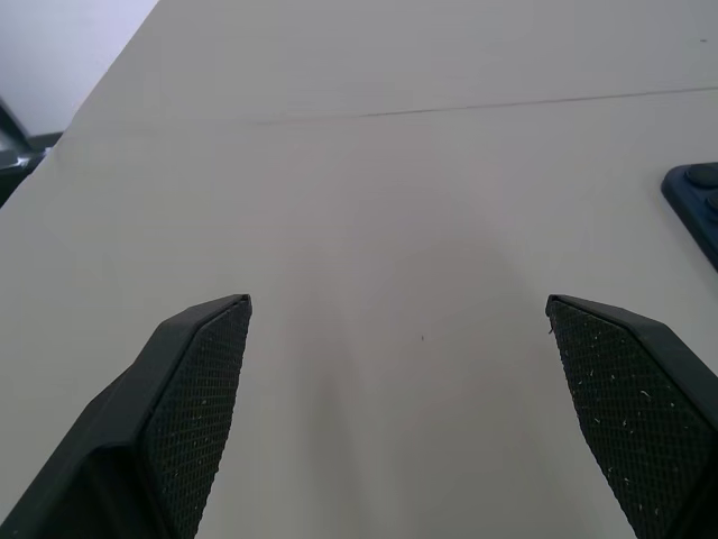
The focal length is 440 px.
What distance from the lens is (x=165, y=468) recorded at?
60 millimetres

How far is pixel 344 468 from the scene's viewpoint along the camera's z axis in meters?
0.138

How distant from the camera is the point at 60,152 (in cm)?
30.9

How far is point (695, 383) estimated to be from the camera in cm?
6.2

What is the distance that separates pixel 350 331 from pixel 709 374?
122 millimetres

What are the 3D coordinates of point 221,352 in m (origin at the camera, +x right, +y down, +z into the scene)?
(-0.026, 0.015, 0.083)

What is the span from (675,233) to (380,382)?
15.9 centimetres

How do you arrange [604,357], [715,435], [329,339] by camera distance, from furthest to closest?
[329,339] > [604,357] > [715,435]

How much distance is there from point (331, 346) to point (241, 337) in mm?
75

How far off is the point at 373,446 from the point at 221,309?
80mm

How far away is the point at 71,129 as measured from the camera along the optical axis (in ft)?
1.083

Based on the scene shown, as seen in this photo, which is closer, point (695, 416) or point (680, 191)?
point (695, 416)

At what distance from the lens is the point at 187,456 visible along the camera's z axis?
0.220 ft

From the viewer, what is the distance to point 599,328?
0.081 metres

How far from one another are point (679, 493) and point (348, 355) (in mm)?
116

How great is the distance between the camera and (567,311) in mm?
93

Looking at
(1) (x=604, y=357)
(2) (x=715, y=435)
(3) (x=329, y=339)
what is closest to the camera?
(2) (x=715, y=435)

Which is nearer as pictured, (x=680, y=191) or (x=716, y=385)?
(x=716, y=385)

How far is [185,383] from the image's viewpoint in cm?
6.7

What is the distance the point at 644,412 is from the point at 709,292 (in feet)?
0.501

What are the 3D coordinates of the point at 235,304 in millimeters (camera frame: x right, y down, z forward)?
(-26, 7, 94)

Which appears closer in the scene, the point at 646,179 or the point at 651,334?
the point at 651,334

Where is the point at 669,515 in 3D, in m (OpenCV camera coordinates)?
(0.044, 0.035, 0.062)
